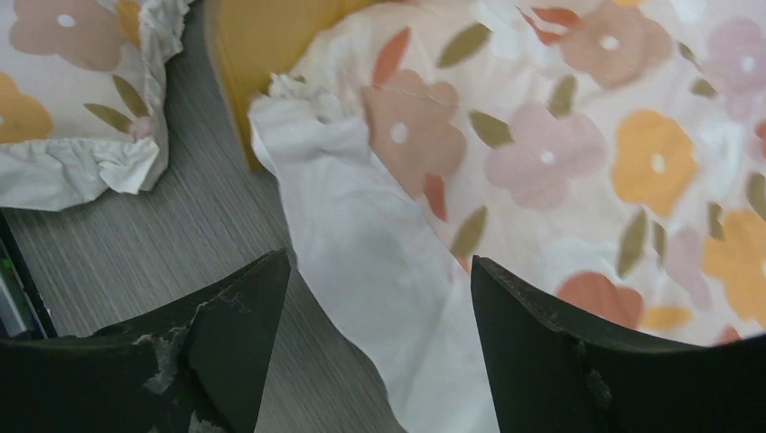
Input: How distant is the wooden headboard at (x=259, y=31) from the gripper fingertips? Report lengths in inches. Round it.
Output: ~6 inches.
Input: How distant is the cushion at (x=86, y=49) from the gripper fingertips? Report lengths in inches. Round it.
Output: ~11 inches.
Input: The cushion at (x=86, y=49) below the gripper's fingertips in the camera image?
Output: No.
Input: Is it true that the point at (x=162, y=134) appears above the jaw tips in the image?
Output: Yes.
